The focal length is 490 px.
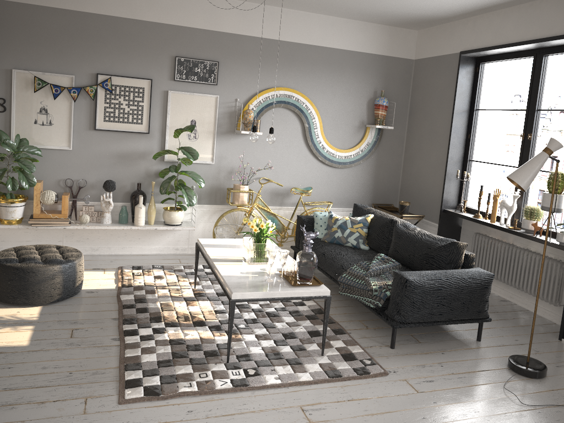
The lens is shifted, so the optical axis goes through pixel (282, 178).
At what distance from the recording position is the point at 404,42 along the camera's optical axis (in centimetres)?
639

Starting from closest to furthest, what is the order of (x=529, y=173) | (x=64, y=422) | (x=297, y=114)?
(x=64, y=422) < (x=529, y=173) < (x=297, y=114)

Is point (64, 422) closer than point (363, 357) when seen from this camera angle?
Yes

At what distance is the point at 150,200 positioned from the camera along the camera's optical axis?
221 inches

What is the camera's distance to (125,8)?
5.25 meters

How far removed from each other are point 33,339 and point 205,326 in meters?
1.21

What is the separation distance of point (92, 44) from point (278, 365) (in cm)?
385

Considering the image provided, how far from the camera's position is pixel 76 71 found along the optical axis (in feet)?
17.0

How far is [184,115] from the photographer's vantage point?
5586 millimetres

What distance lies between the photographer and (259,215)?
6.07m

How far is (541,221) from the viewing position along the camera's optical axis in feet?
15.3

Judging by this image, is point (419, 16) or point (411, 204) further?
point (411, 204)

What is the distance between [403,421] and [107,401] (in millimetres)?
1701

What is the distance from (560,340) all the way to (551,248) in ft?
2.94

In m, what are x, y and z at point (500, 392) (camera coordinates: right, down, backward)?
(1.45, 1.42, -3.23)

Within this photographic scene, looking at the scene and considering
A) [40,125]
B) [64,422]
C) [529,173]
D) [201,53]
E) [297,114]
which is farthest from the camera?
[297,114]

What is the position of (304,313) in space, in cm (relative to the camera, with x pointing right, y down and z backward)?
(19, 118, -424)

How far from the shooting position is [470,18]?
18.0ft

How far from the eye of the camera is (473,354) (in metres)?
3.77

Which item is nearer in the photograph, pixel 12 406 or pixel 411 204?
pixel 12 406

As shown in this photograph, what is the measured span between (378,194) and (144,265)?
3168 mm

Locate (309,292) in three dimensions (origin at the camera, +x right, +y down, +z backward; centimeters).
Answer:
(19, 80, -339)

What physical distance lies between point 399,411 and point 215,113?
150 inches
